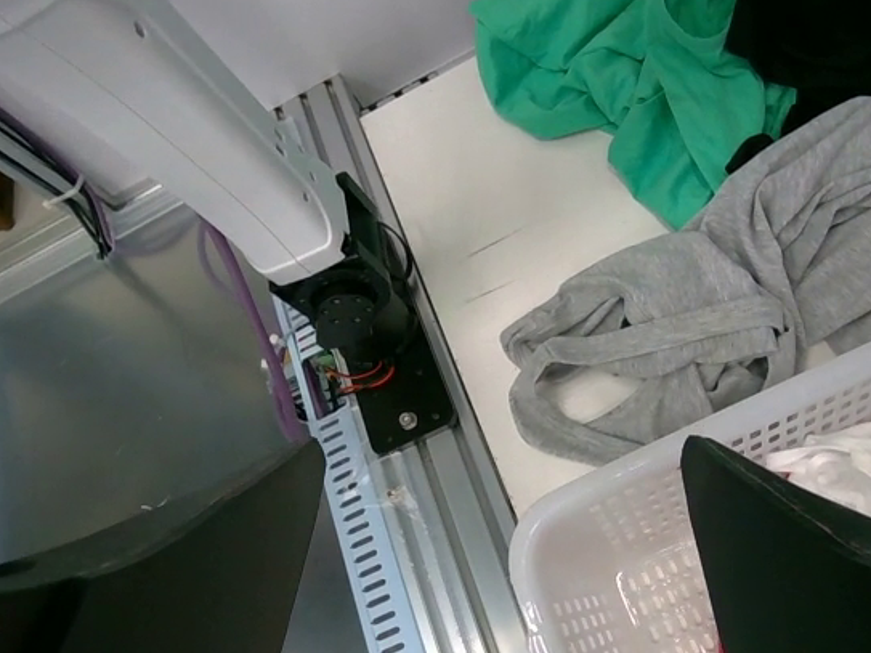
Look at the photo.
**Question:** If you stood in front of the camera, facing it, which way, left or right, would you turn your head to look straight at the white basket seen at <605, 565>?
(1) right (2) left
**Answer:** 2

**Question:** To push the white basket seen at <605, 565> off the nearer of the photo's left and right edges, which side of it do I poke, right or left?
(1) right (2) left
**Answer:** 2

